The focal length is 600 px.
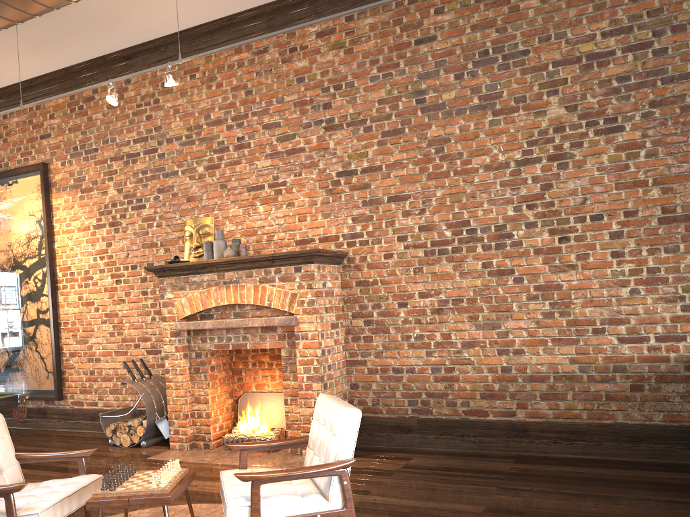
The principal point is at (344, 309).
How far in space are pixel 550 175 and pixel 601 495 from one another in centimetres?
256

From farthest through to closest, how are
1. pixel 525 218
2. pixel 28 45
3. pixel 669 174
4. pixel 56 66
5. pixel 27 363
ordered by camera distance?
pixel 27 363
pixel 56 66
pixel 28 45
pixel 525 218
pixel 669 174

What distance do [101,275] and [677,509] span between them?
6.34 meters

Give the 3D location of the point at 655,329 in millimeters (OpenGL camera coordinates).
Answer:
(2442, -158, -4702)

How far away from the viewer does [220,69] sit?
6.37 metres

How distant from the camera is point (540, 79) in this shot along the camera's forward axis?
5.00 m

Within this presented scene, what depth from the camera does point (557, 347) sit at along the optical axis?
5019 millimetres

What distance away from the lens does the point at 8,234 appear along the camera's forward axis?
25.7ft

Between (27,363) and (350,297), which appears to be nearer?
(350,297)

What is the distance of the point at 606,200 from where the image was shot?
482 cm

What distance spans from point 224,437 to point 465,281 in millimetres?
2798

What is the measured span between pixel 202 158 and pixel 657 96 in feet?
14.4

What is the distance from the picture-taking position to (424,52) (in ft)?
17.8

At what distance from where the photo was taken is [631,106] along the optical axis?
472 centimetres

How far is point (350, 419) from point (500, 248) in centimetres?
268

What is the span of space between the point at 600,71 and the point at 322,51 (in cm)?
258

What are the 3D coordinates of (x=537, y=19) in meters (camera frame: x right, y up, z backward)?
(1.61, 2.43, -4.99)

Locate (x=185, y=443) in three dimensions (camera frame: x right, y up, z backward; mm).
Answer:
(-1616, -1358, -6061)

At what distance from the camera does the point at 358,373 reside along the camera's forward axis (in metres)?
5.81

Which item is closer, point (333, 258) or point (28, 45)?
point (333, 258)

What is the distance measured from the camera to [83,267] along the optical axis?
735 cm

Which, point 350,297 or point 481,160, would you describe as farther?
point 350,297

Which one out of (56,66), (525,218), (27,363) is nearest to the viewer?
(525,218)
